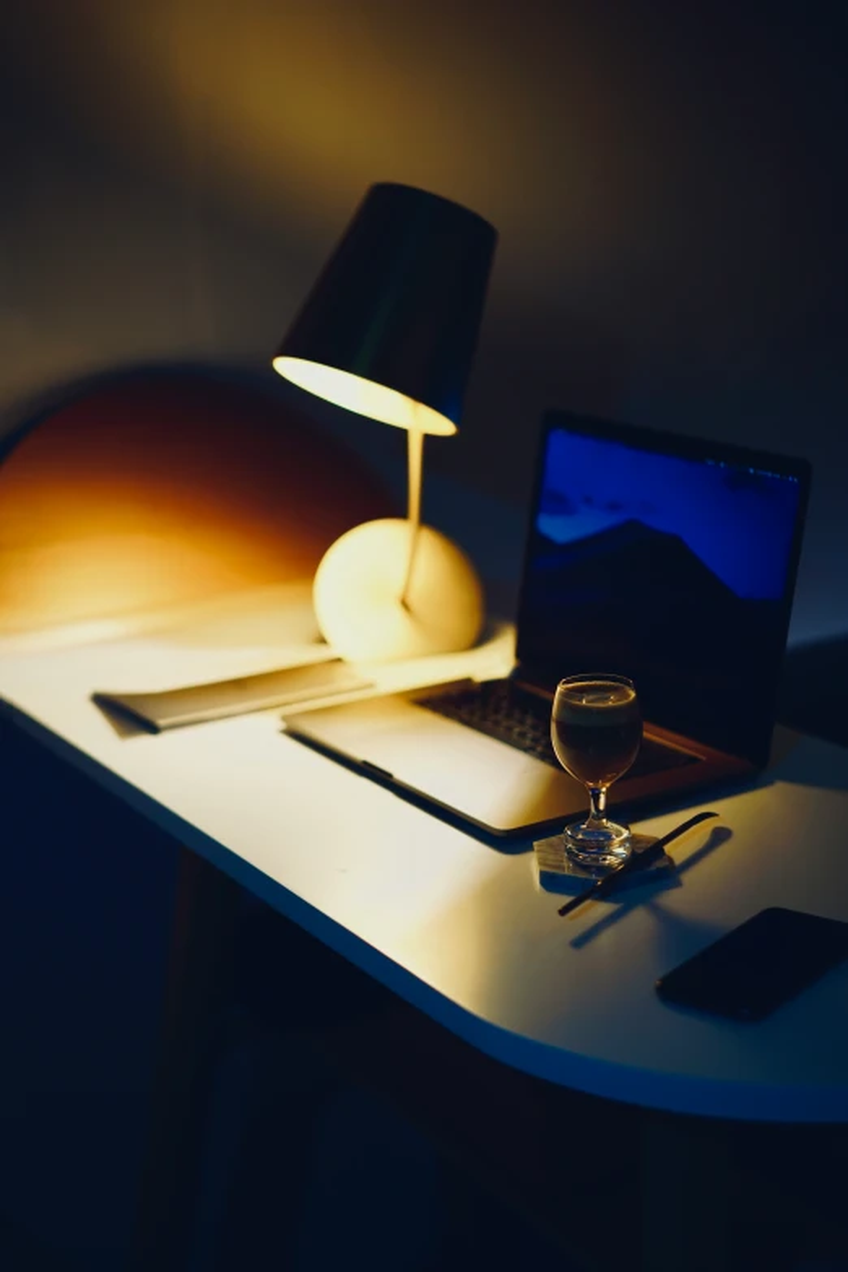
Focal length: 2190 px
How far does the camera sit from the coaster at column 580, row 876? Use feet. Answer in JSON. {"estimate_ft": 4}
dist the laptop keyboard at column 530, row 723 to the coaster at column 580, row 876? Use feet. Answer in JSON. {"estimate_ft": 1}
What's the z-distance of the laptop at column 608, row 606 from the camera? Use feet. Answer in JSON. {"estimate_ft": 5}
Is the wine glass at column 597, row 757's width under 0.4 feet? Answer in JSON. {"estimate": true}
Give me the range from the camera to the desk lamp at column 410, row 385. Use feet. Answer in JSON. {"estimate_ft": 5}
